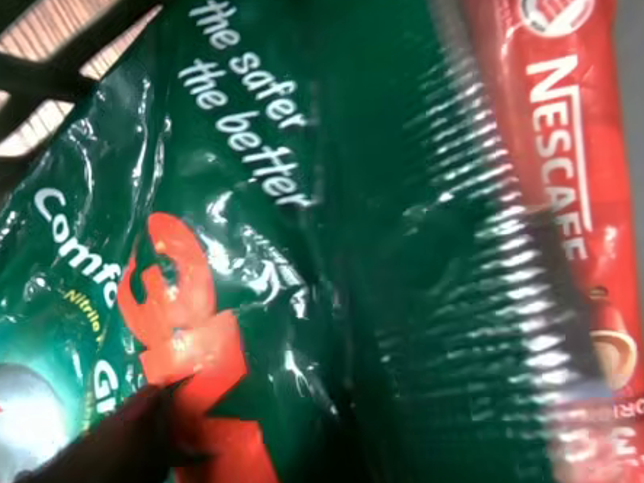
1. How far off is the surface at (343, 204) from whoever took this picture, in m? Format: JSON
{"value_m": 0.074}
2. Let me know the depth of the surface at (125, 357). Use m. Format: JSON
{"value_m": 0.096}
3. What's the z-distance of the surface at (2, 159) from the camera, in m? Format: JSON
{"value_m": 0.120}
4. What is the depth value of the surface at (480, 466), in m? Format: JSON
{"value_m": 0.063}
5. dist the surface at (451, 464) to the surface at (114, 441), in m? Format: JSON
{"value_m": 0.048}
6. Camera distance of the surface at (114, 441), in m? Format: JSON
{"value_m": 0.067}
